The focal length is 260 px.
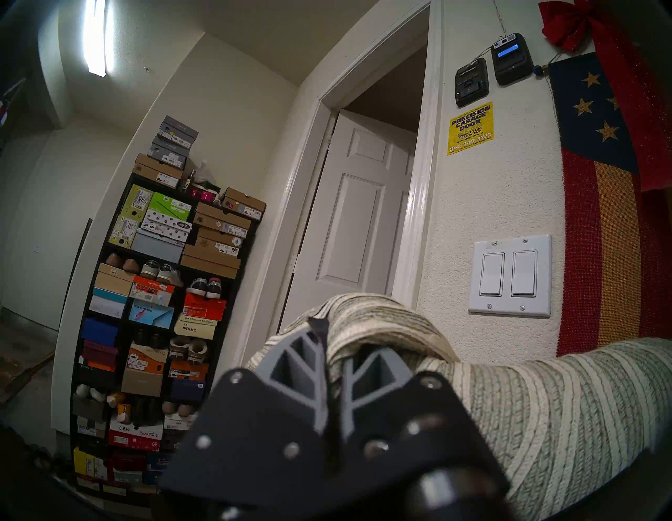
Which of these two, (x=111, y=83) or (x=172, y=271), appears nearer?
(x=172, y=271)

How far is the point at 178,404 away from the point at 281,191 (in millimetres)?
1272

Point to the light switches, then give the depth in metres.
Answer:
[508, 277], 0.343 metres

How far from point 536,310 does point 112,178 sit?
1.896m

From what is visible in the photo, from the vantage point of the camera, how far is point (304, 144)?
4.422 feet

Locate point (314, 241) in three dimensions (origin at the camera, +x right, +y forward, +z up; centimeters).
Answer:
(-9.5, 126.1, 8.7)

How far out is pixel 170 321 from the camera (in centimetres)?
122.2

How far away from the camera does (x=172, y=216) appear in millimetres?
1253

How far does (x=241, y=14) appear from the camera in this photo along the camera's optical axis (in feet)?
4.909

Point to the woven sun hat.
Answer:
(527, 410)

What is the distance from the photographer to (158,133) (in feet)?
4.016

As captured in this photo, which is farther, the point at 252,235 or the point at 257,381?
the point at 252,235

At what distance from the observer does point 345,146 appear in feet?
4.575

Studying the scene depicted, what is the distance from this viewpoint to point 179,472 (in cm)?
4.7

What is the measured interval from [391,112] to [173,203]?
1.324m

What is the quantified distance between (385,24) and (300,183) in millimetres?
885

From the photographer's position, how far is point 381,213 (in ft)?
4.443

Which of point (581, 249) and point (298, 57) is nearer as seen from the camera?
point (581, 249)

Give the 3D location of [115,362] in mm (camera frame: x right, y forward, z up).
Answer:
(-1063, 1060, -503)
